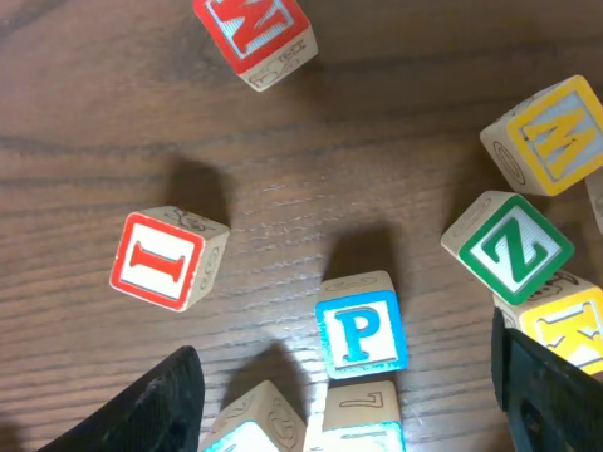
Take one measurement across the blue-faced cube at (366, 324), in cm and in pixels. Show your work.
Real size ≈ 2.9 cm
Endpoints: (319, 333), (400, 318)
Size in the image = √((400 − 319)² + (333 − 318)²) = 82 px
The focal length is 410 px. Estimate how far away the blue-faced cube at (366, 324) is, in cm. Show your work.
Depth = focal length × real size ÷ size in the image = 410 × 2.9 ÷ 82 = 14.5 cm
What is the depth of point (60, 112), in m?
0.171
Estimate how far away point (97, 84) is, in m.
0.169
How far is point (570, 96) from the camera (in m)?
0.132
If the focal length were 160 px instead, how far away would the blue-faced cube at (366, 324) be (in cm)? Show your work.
Depth = focal length × real size ÷ size in the image = 160 × 2.9 ÷ 82 = 5.7 cm
